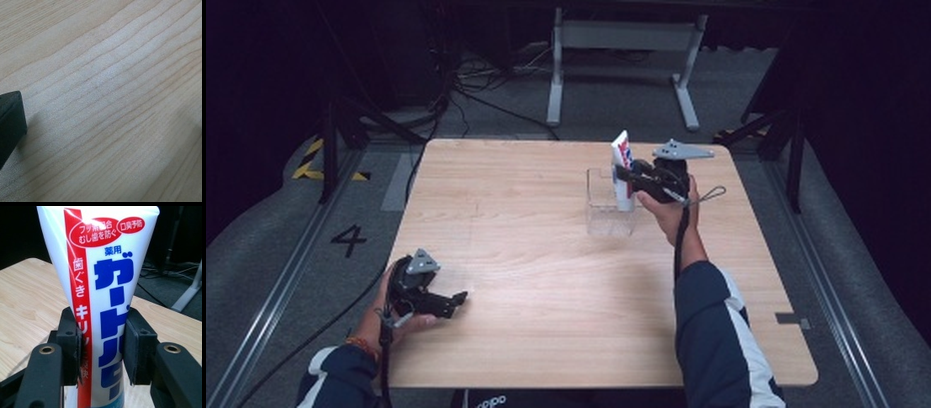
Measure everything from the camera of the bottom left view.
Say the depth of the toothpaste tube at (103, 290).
It's about 7.9 cm away.

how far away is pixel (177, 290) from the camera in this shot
157.5 cm or so.

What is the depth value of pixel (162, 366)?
Maybe 6.7 cm.

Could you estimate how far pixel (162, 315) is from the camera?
Roughly 35.9 cm from the viewpoint.

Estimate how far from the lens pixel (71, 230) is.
About 7.0 cm.

